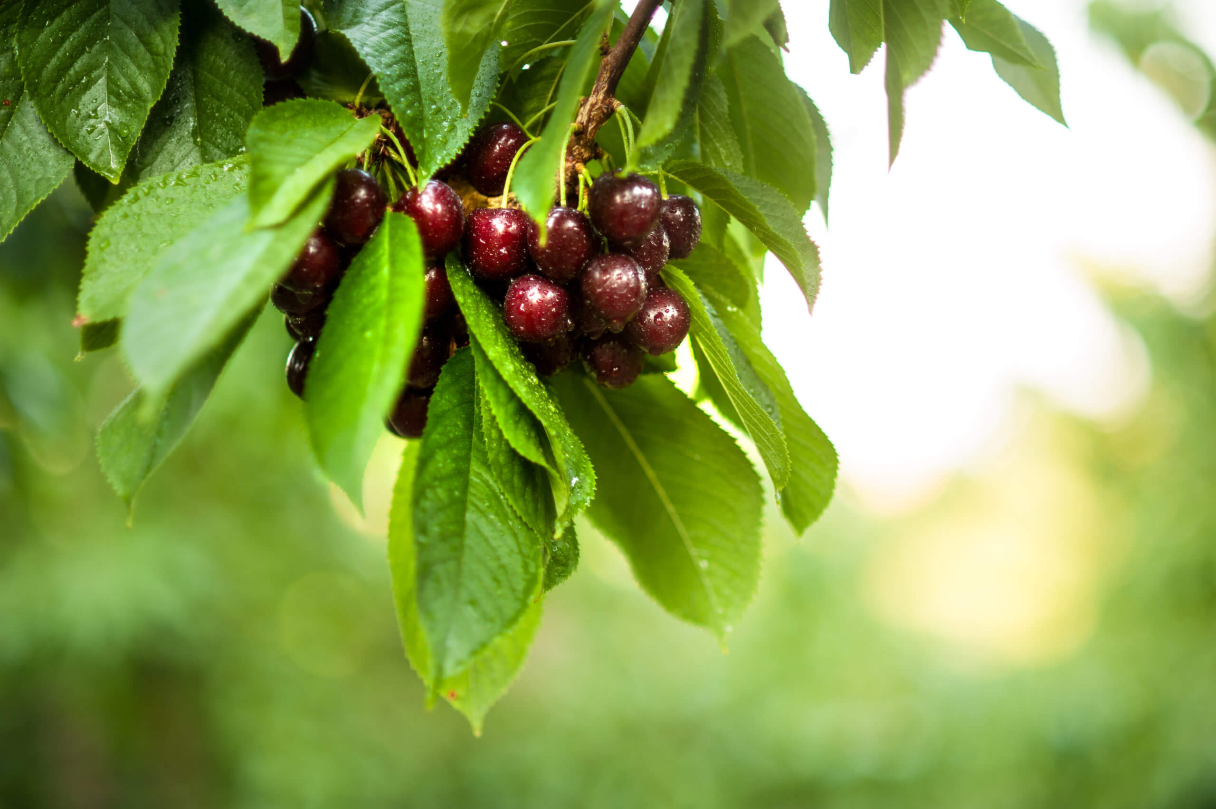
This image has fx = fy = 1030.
How long is the green leaf located at [466, 534] at its longest point? Reply in plain English.
Answer:
That's around 8.8cm.
Which one is deeper in the image, the cherry located at [355, 207] or the serrated leaf located at [413, 636]? Reply in plain English.
Answer:
The serrated leaf is further.
What width must the gripper clear to close on the cherry located at [355, 207]? Reply in plain English.
Answer:
I'd estimate 2.2cm.
Distance of the dark purple fruit located at [434, 217] from the lens? Reply in plain English.
Answer:
Estimated at 31.6cm.
How long would a straight line from the serrated leaf located at [413, 636] to the cherry located at [355, 207] be? Reply in plain English.
Answer:
Best guess: 15.0cm.
